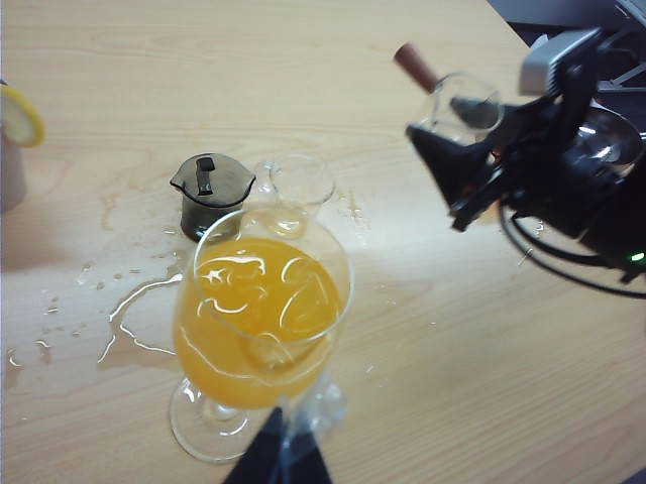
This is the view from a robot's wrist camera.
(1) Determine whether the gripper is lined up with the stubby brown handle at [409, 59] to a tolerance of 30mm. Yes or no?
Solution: no
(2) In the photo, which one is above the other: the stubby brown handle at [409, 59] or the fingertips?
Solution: The stubby brown handle at [409, 59] appears above the fingertips in the photo.
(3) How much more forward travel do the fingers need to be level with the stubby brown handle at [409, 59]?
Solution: 353mm in the pointing direction.
